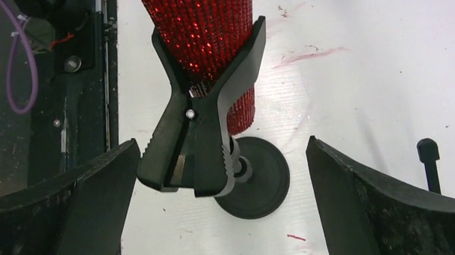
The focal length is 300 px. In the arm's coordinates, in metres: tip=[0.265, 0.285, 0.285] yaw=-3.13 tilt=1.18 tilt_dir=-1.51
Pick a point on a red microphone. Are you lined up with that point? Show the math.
Red microphone: pixel (195, 29)
Where the gripper would land if it went straight down: (222, 146)
Offset right in the picture ≈ -0.002 m
Offset up in the picture ≈ 0.033 m
Picture right, in the arm's axes = (cos(yaw), sin(yaw)) = (cos(-3.13), sin(-3.13)) = (-1.000, -0.012)
Picture up, in the arm's axes = (-sin(yaw), cos(yaw)) = (0.012, -1.000)
Move = offset right × picture right + offset up × picture up = -0.002 × (-1.000, -0.012) + 0.033 × (0.012, -1.000) = (0.002, -0.033) m
Goal = tip + move = (0.265, 0.285) + (0.002, -0.033) = (0.267, 0.252) m
Length of the move = √(0.002² + (-0.033)²) = 0.033 m
Lined up (within 0.02 m)? 0.033 ≥ 0.02, so no
